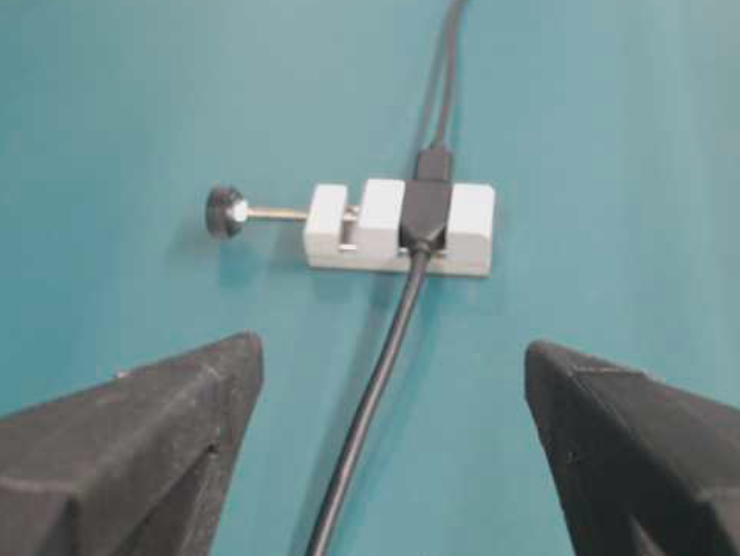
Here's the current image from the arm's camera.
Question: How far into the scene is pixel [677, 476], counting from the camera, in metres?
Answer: 0.085 metres

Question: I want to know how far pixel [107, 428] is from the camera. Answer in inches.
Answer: 3.7 inches

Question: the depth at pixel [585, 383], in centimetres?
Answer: 11.7 centimetres

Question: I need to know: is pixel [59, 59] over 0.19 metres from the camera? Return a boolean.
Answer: true

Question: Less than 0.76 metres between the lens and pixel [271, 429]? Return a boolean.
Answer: true

